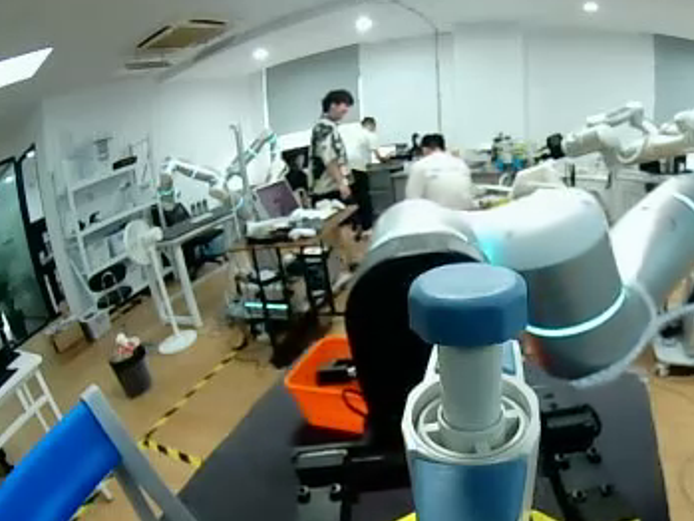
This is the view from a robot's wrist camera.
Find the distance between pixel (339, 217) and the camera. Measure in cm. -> 240.3
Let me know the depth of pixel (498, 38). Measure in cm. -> 436.0
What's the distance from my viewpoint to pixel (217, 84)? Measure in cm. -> 554.5
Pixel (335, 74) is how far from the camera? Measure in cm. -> 568.0
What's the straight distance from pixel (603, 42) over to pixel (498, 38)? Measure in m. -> 1.249
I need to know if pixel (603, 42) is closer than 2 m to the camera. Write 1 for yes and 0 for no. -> 0
